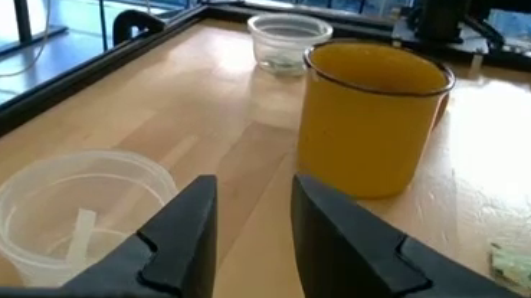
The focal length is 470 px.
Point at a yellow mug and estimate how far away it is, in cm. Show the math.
Pixel: (376, 94)
Edge pixels: (305, 94), (426, 140)
Size in pixels = sqrt((426 - 305)^2 + (140 - 94)^2) = 129 px
True size ≈ 9.5 cm
Depth = focal length * true size / size in pixels = 470 * 9.5 / 129 = 34.6 cm
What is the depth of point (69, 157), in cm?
31.0
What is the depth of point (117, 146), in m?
0.422
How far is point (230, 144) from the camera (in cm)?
43.5
